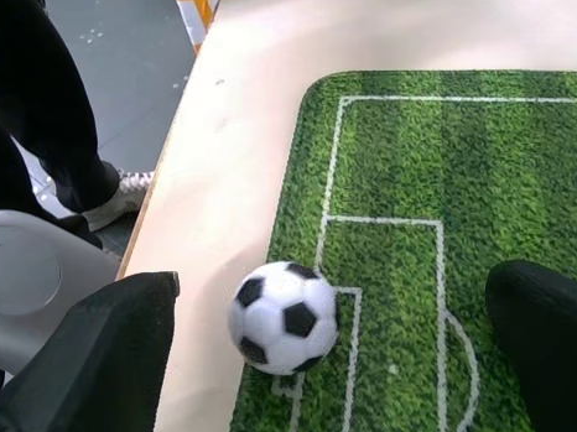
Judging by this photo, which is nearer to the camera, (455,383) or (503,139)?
(455,383)

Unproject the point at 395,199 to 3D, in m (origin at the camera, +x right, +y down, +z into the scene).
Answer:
(0.028, -0.004, 0.127)

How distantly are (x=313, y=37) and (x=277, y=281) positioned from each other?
0.116 meters

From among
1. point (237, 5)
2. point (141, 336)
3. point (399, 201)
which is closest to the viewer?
point (141, 336)

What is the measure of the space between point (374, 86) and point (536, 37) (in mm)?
59

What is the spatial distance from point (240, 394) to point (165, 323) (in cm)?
2.5

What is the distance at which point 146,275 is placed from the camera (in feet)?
0.298

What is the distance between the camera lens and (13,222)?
1.020 feet

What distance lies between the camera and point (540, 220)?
115 mm

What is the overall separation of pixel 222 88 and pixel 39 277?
221mm

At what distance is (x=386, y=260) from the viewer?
0.381 ft

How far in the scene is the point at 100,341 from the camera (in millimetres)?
68

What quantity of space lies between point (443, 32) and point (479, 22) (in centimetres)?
1.3

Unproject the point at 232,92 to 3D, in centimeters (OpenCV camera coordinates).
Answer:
(-1.9, -4.2, 16.8)

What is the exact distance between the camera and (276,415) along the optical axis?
9.8cm

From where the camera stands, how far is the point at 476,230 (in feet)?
0.383

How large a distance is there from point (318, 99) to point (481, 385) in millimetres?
97

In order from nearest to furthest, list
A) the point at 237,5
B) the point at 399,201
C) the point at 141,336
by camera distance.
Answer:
the point at 141,336
the point at 399,201
the point at 237,5

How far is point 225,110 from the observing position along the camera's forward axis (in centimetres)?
16.3

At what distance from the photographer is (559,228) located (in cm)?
11.3

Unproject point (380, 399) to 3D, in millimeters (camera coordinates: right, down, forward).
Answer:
(19, 37, 96)

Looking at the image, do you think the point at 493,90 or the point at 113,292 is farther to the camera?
the point at 493,90

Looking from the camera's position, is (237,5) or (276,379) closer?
(276,379)
